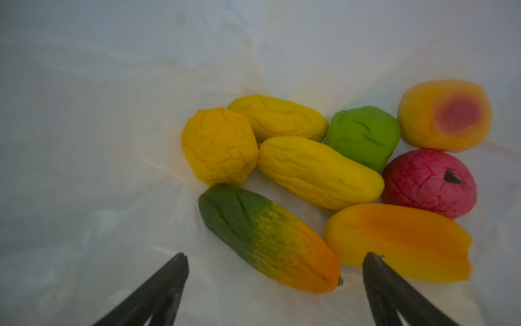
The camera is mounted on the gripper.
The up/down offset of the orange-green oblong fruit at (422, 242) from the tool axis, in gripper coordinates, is 3.3 centimeters down.
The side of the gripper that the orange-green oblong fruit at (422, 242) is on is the right.
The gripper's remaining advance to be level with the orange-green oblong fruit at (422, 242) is 3.7 centimeters.
